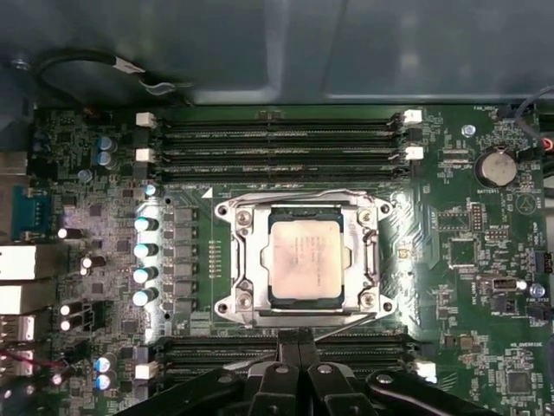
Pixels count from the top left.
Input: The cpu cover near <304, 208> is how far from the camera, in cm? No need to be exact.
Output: The camera is 20 centimeters from the cpu cover near <304, 208>.
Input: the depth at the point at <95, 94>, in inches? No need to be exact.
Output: The depth is 7 inches.
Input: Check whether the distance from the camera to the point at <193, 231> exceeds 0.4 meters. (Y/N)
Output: N.
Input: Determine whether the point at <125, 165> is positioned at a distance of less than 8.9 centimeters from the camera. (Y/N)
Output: N.
